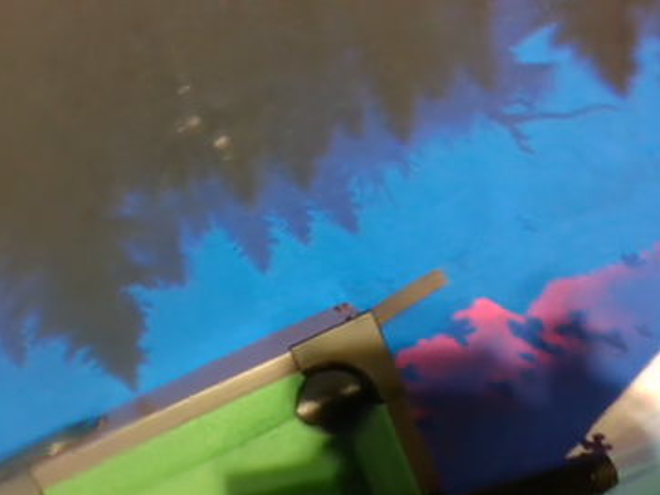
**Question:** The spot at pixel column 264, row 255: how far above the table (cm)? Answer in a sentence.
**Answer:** It's 0.0 centimetres up.

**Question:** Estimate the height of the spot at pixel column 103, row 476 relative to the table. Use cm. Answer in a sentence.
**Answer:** It's 6.6 centimetres up.

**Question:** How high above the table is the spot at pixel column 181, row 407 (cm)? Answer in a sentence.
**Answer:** Its height is 6.8 centimetres.

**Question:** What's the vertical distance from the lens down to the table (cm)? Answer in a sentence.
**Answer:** It's 41.8 centimetres up.

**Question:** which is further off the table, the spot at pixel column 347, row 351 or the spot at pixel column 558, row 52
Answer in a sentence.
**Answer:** The spot at pixel column 347, row 351 is higher.

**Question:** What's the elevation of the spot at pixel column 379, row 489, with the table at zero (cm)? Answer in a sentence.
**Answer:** Its height is 6.6 centimetres.

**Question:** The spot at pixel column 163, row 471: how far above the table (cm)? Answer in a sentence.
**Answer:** It's 5.9 centimetres up.

